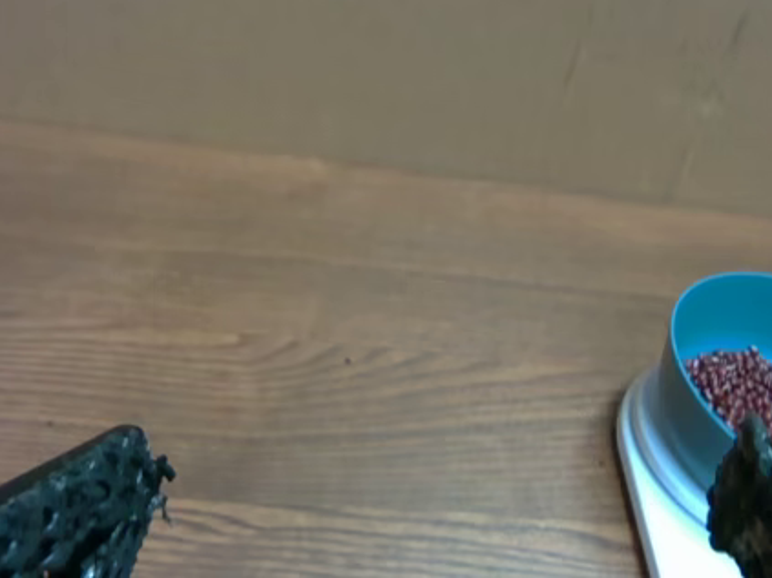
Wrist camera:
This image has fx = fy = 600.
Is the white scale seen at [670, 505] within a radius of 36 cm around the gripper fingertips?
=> Yes
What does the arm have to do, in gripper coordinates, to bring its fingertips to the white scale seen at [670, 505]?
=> Right 12.4 cm, down 19.9 cm, forward 16.2 cm
